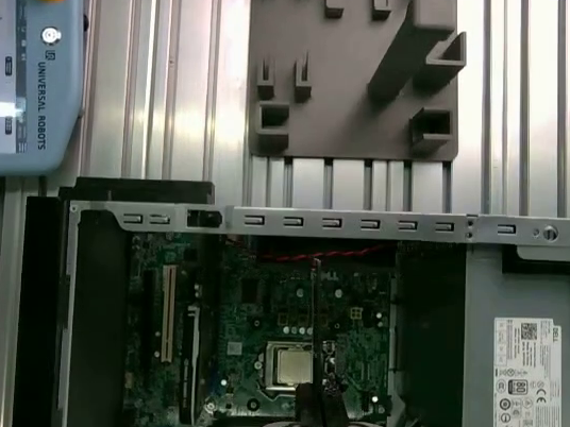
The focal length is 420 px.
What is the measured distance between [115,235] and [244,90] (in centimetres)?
18.7

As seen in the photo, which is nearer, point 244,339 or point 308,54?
point 244,339

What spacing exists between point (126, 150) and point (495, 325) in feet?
1.157

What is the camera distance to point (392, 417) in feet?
1.279

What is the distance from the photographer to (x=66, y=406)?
0.234 m

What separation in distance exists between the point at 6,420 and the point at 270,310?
0.271 m

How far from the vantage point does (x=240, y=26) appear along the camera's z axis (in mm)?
431

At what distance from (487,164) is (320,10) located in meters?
0.227

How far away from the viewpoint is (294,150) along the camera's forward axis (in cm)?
41.3

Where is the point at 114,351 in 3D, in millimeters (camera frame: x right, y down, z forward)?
(-147, 118, 357)

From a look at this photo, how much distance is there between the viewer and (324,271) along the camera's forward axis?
39.3cm

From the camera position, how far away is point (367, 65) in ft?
1.386

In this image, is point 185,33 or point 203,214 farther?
point 185,33

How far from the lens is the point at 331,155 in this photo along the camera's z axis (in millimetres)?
414

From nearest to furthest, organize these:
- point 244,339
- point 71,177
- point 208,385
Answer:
point 208,385
point 244,339
point 71,177

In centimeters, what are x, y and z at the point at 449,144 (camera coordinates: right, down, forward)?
(16.2, -6.8, 41.7)

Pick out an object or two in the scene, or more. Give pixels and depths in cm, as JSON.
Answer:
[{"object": "ribbed metal bench", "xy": [167, 81], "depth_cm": 42.4}, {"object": "open black computer case", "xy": [39, 327], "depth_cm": 23.3}, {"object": "square silver processor socket", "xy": [291, 365], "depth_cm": 37.9}, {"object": "green motherboard", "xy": [263, 295], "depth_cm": 39.1}, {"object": "grey plastic fixture plate", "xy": [347, 91], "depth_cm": 42.0}]

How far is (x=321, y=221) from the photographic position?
241 mm
